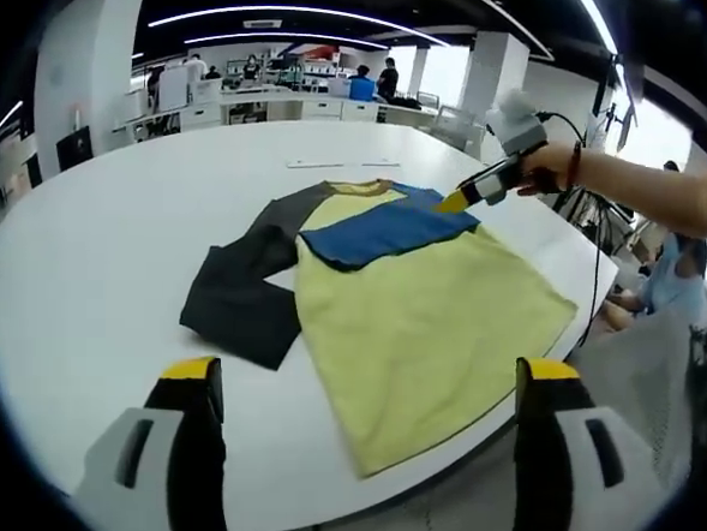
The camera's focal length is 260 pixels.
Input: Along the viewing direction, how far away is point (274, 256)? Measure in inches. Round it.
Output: 12 inches, roughly.
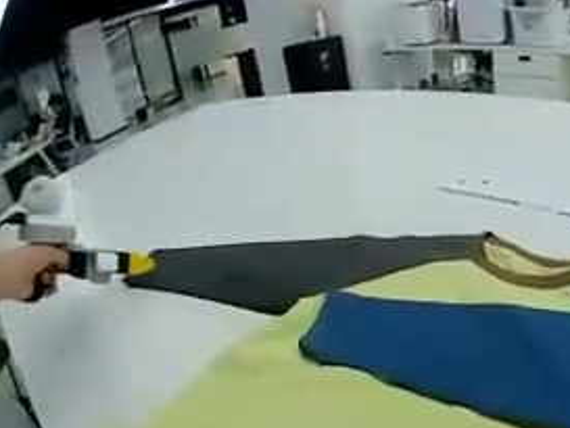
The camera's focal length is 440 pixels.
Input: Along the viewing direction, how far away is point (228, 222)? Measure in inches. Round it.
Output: 27 inches, roughly.
